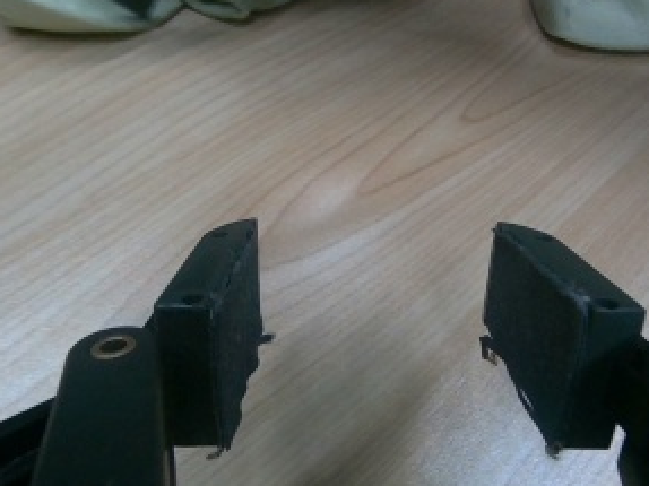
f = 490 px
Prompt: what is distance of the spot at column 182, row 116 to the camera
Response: I'd estimate 15.7 centimetres.

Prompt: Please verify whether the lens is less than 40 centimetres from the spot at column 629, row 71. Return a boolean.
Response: true

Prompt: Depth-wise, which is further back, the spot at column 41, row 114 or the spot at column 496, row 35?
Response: Looks like the spot at column 496, row 35.

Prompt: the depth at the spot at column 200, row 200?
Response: About 14.1 centimetres from the camera.

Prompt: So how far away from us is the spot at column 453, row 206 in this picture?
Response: About 14.8 centimetres from the camera.

